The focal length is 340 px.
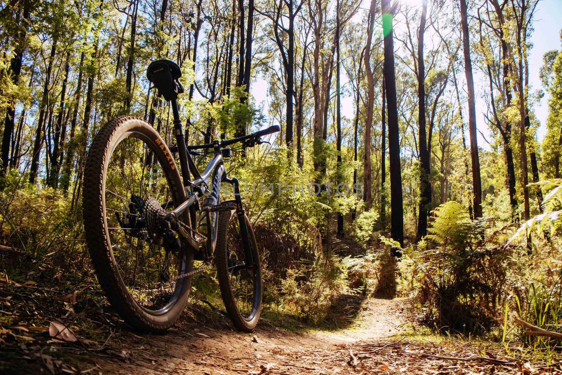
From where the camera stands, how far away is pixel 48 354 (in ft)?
3.76

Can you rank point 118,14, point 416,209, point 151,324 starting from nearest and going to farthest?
point 151,324
point 118,14
point 416,209

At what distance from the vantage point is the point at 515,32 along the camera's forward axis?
15508 mm

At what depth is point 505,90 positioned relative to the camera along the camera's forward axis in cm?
2258

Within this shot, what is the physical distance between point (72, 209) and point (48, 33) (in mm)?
6853

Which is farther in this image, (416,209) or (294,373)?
(416,209)

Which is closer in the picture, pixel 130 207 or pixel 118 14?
pixel 130 207

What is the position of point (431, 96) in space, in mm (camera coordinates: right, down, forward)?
(13777, -8315, 30812)

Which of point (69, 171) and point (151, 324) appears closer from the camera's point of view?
point (151, 324)

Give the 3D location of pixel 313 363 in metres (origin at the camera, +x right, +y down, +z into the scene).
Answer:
(0.22, 1.17, 2.24)

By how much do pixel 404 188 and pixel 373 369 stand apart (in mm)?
53647

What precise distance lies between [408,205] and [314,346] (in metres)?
33.7

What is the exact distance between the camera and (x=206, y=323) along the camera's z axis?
8.87 ft

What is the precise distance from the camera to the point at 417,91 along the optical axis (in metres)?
33.5

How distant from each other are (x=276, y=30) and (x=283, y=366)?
72.3ft

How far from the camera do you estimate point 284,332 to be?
3457mm

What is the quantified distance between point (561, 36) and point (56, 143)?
96.2ft

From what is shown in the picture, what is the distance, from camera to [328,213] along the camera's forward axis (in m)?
11.5

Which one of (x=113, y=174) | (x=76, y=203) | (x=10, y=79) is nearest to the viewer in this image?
(x=113, y=174)

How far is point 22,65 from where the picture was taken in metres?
12.9

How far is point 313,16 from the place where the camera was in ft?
77.6

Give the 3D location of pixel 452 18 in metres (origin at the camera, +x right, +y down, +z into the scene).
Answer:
(11.67, -11.49, 22.80)

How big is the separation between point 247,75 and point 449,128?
29.1m
